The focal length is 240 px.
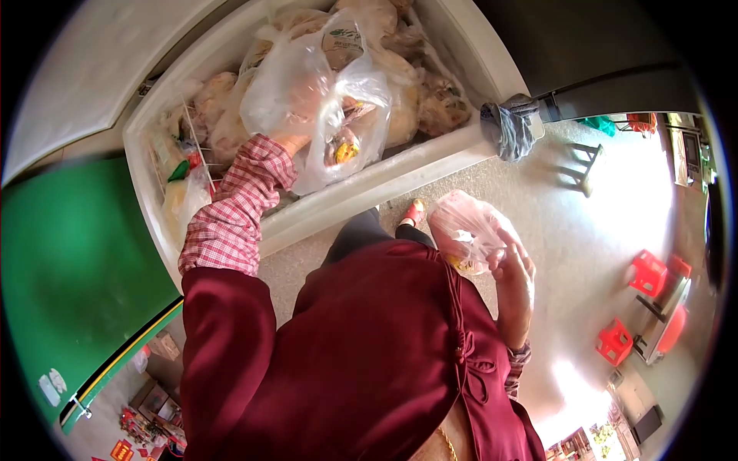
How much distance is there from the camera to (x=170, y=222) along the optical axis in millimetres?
566

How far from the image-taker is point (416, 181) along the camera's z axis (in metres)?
0.443

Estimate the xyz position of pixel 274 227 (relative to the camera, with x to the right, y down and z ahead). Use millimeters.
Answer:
(-188, -22, 497)

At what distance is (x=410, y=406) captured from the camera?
147 millimetres

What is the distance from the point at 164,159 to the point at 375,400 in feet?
2.347

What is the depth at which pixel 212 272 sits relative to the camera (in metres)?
0.241

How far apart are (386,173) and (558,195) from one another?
1.302 metres

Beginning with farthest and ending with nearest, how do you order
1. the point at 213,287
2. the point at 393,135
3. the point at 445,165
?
the point at 393,135, the point at 445,165, the point at 213,287

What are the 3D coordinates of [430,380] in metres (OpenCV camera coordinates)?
(0.059, 0.121, 0.168)

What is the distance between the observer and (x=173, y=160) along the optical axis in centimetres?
46.9

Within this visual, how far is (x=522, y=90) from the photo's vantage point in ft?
1.136

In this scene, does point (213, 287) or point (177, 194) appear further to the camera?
point (177, 194)

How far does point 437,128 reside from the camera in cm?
54.1

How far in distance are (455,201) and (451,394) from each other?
0.356m

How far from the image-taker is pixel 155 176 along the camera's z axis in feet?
1.682

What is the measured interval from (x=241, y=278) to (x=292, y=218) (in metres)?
0.239

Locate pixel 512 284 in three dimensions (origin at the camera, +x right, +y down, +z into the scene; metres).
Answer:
(0.220, 0.068, 0.287)

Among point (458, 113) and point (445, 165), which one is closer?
point (445, 165)

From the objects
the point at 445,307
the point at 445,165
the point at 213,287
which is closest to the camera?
the point at 213,287

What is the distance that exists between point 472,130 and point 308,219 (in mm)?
392

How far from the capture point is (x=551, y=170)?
3.325ft

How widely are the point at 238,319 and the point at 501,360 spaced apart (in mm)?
296
